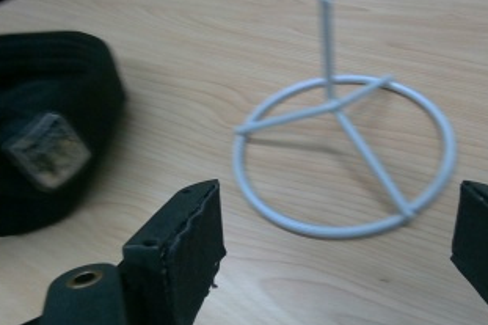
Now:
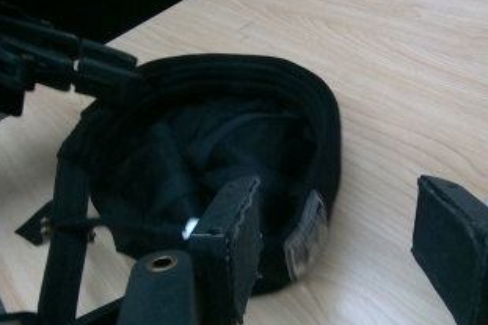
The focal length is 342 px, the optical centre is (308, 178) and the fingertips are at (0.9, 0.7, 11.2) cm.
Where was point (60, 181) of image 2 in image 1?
out of view
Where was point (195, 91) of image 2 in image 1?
out of view
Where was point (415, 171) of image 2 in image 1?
[198, 110]
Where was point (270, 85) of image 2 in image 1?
[68, 56]
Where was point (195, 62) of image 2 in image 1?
out of view
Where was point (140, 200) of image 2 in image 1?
out of view
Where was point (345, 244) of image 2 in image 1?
[130, 173]
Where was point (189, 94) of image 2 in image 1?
out of view
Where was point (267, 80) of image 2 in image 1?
[65, 54]
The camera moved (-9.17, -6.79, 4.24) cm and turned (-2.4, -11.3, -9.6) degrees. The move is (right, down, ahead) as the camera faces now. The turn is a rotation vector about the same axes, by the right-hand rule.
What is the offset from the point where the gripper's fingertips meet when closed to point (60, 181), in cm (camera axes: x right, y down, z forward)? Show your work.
Same point in image 1: out of view, so can't triangulate
Depth ≈ 21.3 cm
Right of the camera ≈ -15.6 cm
Down from the camera ≈ 0.2 cm
Offset = (right, down, depth) − fingertips = (-15.6, 0.2, 21.3) − (0.9, 0.7, 11.2) = (-16.5, -0.5, 10.1) cm
If I closed now, would that point be between the fingertips? no
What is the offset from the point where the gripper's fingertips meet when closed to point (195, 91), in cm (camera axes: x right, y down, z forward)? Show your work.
Same point in image 1: out of view, so can't triangulate
Depth ≈ 28.5 cm
Right of the camera = (x − centre x) × depth ÷ focal length = (195 − 308) × 28.5 ÷ 342 = -9.4 cm
Down from the camera = (y − centre y) × depth ÷ focal length = (91 − 178) × 28.5 ÷ 342 = -7.2 cm
Offset = (right, down, depth) − fingertips = (-9.4, -7.2, 28.5) − (0.9, 0.7, 11.2) = (-10.3, -7.9, 17.3) cm
If I closed now, would that point be between the fingertips? no
